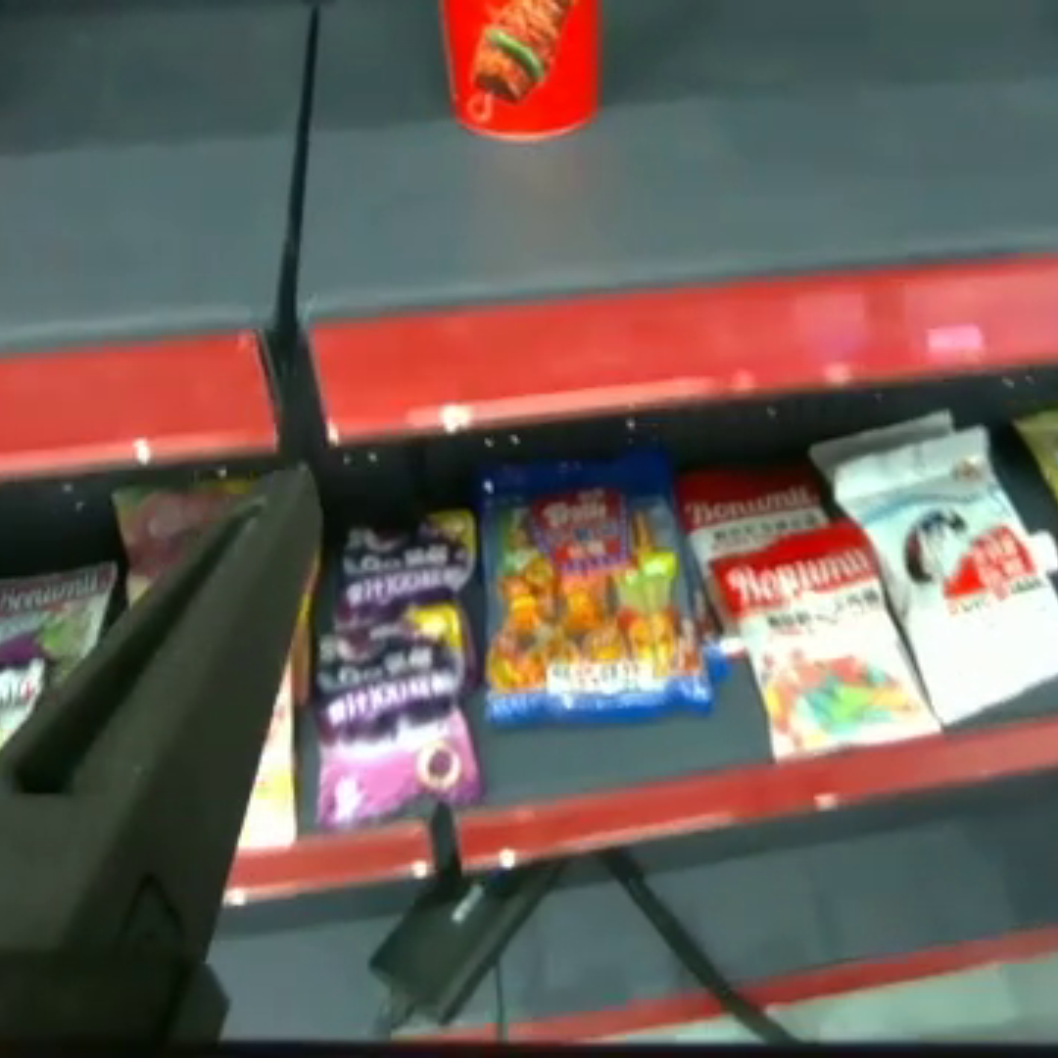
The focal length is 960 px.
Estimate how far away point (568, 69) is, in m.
0.411
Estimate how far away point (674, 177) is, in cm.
39.9
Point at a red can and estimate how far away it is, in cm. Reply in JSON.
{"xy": [539, 98], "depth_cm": 41.5}
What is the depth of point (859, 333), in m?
0.366
